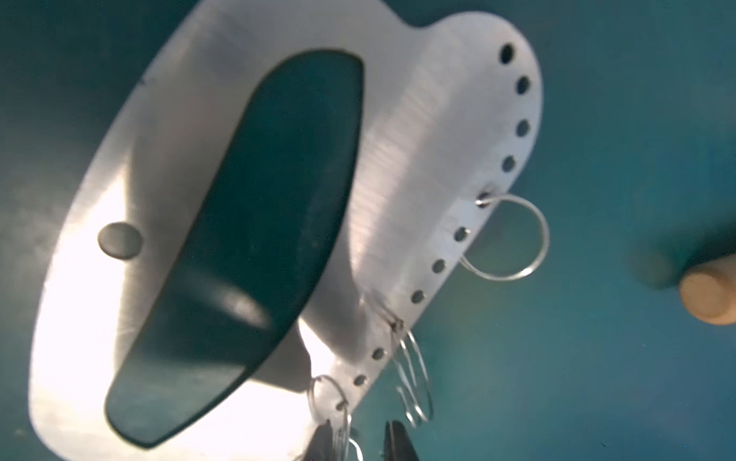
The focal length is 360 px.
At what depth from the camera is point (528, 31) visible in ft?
0.268

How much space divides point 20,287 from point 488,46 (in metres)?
0.104

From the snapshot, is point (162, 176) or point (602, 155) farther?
point (602, 155)

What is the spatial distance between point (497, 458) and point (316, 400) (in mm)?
112

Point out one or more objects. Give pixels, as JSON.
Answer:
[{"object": "little rings", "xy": [341, 452]}, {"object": "keyring", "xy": [484, 200]}]

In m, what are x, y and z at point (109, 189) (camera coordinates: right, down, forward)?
(-0.047, -0.007, 0.064)

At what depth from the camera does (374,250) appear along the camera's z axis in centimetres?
8.9

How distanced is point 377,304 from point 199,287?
0.043 m

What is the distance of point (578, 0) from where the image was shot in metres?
0.083

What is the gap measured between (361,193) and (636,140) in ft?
0.284

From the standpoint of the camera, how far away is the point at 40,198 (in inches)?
2.40

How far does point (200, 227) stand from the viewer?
0.073 m

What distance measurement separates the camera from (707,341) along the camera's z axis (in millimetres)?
193

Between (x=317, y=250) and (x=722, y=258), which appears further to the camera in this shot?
(x=722, y=258)

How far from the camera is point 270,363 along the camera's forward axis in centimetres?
9.1

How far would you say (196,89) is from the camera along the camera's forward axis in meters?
0.063

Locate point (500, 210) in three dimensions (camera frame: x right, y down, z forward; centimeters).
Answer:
(3.7, -0.5, 10.2)
